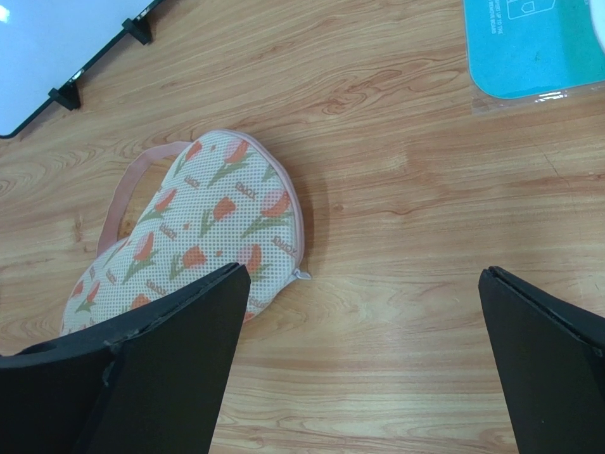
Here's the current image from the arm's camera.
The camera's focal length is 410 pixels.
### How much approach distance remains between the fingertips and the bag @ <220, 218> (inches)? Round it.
around 6 in

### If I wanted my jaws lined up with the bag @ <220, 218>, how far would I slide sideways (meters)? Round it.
left 0.12 m

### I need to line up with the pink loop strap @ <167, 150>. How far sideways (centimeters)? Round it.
left 22 cm

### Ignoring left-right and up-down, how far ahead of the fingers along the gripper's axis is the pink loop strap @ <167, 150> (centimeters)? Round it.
around 27 cm

